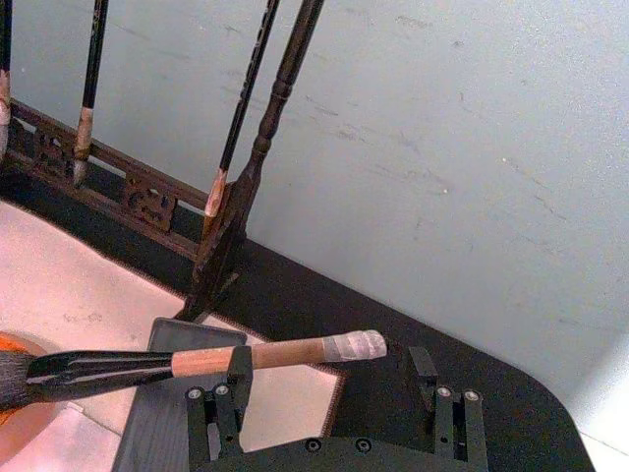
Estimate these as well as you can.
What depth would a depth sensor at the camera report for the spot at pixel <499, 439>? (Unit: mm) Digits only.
351

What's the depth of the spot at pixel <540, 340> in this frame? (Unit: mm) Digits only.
446

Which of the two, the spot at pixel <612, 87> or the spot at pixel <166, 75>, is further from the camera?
spot at pixel <166, 75>

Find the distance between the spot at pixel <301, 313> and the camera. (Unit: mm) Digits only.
401

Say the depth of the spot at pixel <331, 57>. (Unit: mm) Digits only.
399

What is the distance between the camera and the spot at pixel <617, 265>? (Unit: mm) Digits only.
396

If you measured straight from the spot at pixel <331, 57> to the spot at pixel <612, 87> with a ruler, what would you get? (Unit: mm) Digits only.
261

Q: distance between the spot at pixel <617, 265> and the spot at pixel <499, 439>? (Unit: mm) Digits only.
217

